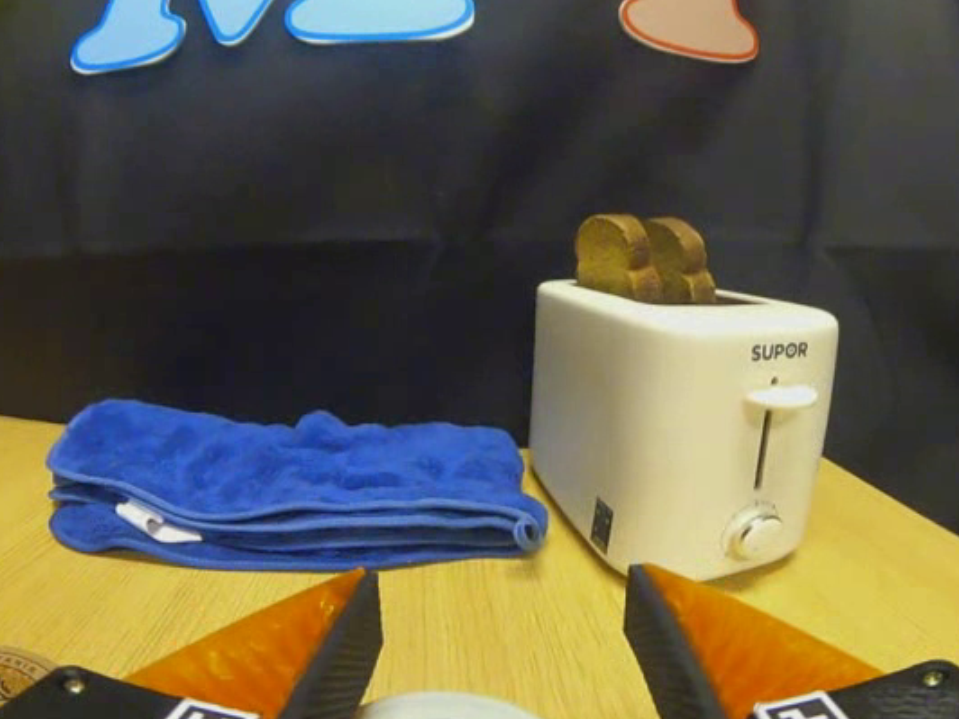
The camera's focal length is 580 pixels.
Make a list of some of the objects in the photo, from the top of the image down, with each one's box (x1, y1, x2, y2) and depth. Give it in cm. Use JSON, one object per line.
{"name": "toasted bread slice", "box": [575, 214, 663, 303], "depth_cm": 34.4}
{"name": "toasted bread slice", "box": [645, 216, 716, 305], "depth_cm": 33.5}
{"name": "white toaster", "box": [528, 281, 838, 580], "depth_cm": 25.0}
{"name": "blue towel", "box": [47, 400, 548, 571], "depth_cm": 31.0}

